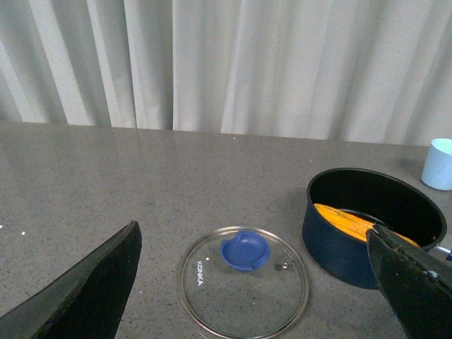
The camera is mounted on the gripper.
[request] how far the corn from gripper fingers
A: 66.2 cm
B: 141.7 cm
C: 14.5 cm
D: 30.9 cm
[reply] D
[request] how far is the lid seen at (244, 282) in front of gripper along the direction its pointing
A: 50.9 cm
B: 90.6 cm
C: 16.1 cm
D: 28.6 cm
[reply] C
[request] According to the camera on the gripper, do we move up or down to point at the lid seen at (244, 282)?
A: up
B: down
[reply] B
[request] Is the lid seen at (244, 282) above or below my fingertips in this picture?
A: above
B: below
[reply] B
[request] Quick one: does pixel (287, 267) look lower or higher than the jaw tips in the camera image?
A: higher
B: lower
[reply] B
